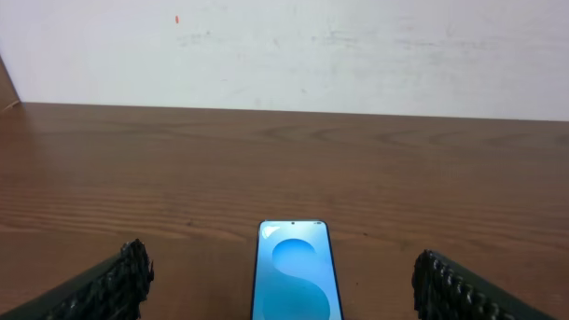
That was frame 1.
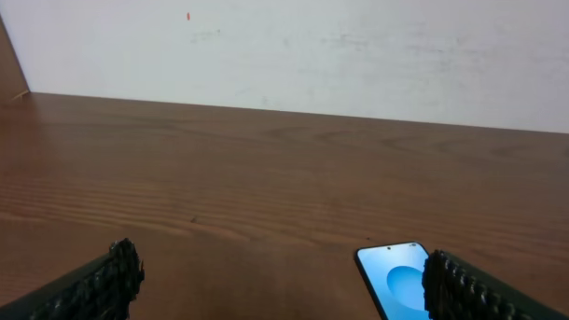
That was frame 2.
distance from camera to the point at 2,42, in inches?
I'd say 22.6in.
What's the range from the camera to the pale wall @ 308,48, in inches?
The pale wall @ 308,48 sits about 22.1in away.
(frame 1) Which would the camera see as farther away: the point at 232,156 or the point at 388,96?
The point at 388,96 lies farther out.
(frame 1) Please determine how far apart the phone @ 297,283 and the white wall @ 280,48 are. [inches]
Straight line: 17.0in.
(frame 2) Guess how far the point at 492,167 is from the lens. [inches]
Somewhere near 19.0in.
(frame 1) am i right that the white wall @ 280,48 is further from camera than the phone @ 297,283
yes
